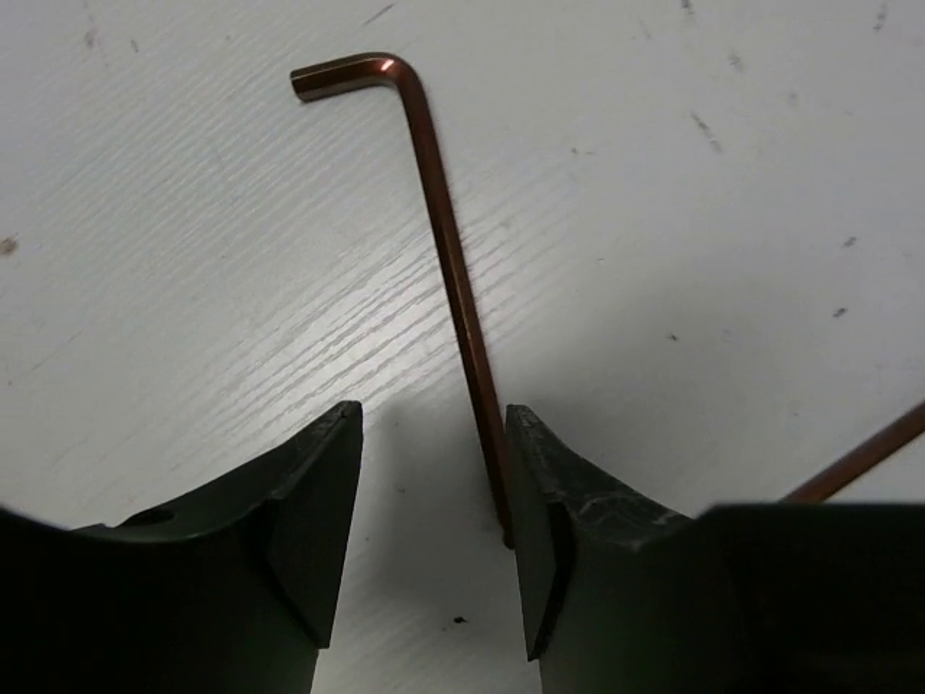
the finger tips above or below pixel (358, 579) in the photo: Above.
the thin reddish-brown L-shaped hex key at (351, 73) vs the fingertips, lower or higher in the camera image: Higher.
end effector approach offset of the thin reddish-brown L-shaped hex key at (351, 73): 10 centimetres.
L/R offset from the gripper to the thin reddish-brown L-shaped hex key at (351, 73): Left: 3 centimetres.
